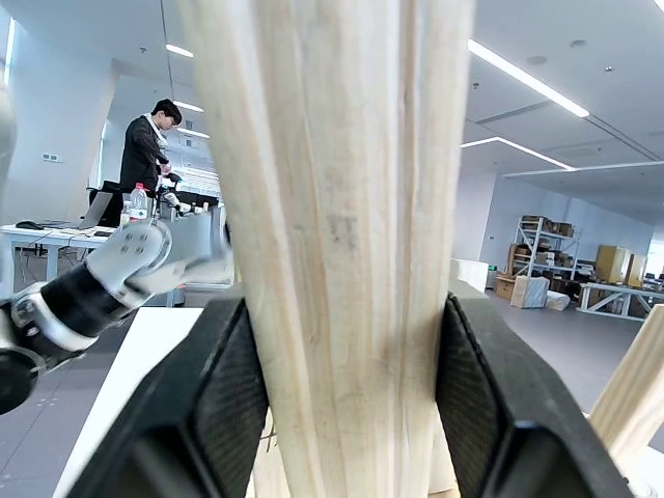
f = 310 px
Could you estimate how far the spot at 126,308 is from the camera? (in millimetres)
~271 mm
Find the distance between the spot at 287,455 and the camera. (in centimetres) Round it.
~9 cm
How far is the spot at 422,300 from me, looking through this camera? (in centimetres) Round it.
~7 cm
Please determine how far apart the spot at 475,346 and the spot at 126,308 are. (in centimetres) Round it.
~30 cm
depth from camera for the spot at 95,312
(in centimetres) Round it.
~26 cm
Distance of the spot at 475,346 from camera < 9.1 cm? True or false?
true
